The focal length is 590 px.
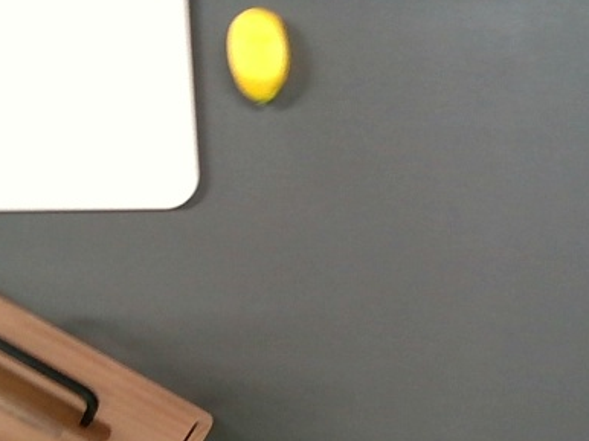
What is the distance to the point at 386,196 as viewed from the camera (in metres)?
0.612

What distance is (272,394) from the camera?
0.659 meters

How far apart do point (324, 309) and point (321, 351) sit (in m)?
0.050

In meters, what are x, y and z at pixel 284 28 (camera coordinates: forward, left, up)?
(0.600, 0.008, 0.188)

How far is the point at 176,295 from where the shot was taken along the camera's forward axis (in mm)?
654

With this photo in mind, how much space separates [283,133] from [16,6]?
28.8 cm

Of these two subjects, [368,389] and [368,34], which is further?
[368,389]

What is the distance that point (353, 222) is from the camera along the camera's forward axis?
619 mm

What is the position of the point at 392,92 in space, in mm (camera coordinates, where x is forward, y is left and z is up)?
(596, -99, 128)

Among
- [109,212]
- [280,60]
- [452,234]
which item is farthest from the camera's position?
[109,212]

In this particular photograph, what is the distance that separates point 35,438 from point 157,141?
30.4cm

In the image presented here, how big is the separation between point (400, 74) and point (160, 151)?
0.257 m

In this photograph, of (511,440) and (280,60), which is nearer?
(280,60)

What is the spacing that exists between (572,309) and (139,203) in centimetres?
47.7

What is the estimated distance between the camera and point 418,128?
59.8 cm

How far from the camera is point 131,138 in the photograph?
0.632 meters

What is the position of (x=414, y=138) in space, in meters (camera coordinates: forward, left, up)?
(0.599, -0.123, 0.083)

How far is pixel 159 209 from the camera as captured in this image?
64.1cm

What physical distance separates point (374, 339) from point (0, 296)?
0.418 m

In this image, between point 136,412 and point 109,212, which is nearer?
point 136,412

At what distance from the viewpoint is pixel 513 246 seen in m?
0.602

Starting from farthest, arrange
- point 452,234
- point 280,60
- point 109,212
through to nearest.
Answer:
point 109,212
point 452,234
point 280,60

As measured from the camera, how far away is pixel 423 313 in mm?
625
